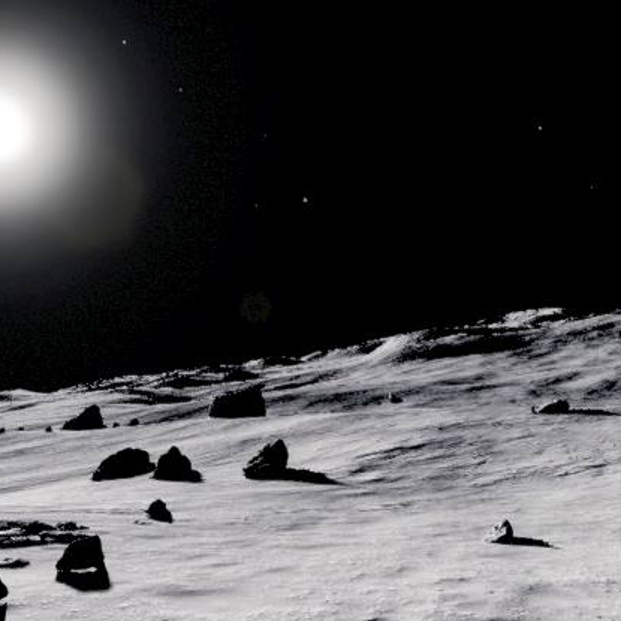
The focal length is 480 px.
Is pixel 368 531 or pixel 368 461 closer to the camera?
pixel 368 531

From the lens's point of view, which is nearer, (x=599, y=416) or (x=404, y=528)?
(x=404, y=528)

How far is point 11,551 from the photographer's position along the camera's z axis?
9.46 meters

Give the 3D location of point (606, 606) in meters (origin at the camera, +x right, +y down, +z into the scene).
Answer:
(3.79, 3.85, 5.61)

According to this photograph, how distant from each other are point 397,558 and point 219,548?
156 inches

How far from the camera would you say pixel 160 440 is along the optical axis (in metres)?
70.1

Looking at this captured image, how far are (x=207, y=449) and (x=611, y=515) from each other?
43066 mm

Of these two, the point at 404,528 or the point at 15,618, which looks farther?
the point at 404,528

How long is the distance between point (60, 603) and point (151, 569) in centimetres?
236

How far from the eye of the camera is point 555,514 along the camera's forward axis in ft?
44.5

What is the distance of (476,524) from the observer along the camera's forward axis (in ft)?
41.5

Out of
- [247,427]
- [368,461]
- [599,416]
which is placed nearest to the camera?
[368,461]

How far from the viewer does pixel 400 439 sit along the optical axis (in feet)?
119

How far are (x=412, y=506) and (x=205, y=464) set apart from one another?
26415 mm

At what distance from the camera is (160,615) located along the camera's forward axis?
5530 millimetres

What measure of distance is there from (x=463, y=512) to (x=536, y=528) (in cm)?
320

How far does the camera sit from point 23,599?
19.5 ft

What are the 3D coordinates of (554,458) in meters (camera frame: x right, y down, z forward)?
(12.68, 7.97, 23.69)

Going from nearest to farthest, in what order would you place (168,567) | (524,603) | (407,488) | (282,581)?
(524,603)
(282,581)
(168,567)
(407,488)

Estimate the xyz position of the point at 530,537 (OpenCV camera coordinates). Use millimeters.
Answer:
(5243, 5531, 10676)

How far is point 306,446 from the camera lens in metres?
39.6

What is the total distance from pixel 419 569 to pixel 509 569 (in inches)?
60.0

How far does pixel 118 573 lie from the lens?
7645 mm
